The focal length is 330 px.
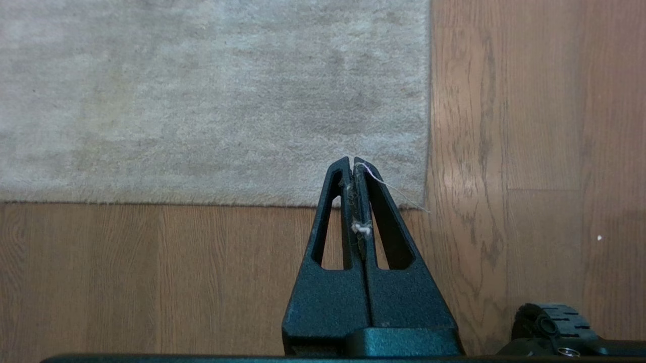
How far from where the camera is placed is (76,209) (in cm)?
62.5

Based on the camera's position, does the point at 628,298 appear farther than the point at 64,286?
No

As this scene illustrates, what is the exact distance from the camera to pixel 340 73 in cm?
59.8

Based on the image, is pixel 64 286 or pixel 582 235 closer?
pixel 582 235

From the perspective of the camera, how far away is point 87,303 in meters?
0.626

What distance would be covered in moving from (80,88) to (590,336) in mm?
938

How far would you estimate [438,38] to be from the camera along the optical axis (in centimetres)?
59.9

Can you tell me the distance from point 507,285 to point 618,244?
208mm

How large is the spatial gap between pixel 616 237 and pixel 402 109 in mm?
441

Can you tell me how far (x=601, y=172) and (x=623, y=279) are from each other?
0.191 metres

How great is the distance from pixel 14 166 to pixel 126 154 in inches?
8.46

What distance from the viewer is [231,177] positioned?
60.0cm

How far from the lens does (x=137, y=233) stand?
0.618 m

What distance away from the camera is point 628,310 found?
56.3 centimetres

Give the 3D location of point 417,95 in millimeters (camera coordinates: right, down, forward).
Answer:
(173, -169, 590)

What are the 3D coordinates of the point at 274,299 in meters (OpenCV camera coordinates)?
(-0.088, 0.205, 0.596)

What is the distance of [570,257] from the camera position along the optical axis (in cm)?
57.2

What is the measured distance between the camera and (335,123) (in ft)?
1.951

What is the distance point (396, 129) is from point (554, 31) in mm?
346

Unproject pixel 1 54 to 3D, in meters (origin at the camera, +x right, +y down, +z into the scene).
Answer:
(-0.612, -0.257, 0.618)
